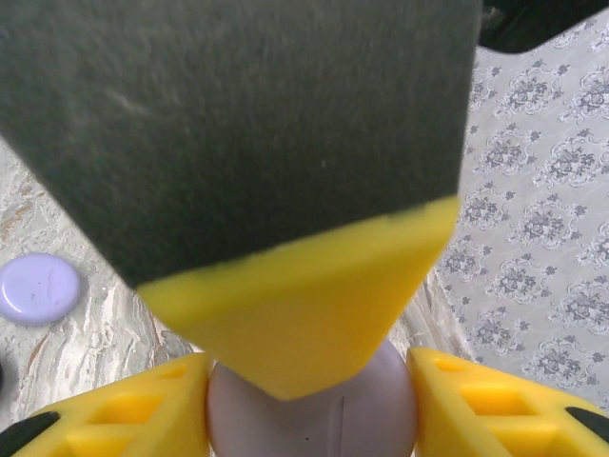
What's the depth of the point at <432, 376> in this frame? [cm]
7.5 centimeters
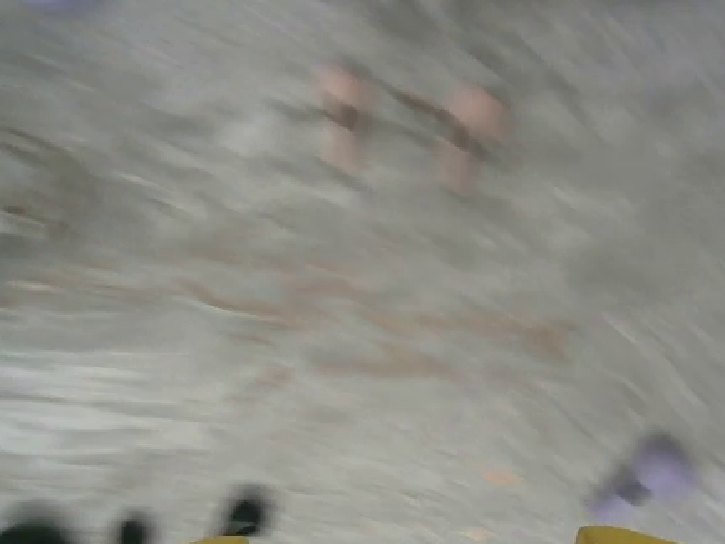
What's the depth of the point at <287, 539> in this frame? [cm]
23.7 centimeters
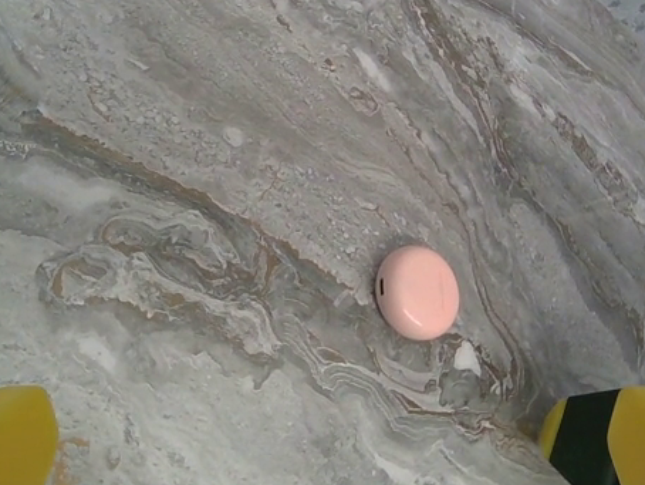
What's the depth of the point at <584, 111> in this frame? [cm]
48.2 centimeters
